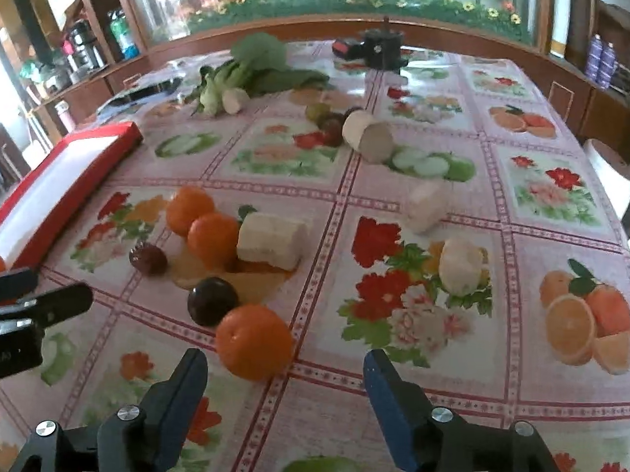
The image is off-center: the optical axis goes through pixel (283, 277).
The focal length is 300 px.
Prompt: Where in 3D space is the white vegetable chunk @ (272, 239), relative to the camera? Use the camera axes x right, y down, z forward and give the answer in m.
Response: [-0.005, -0.020, 0.168]

Prompt: In the camera's frame, with x right, y down, z forward, what is the (x, y, z) position of the tangerine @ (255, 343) in m?
Response: [-0.011, 0.029, 0.127]

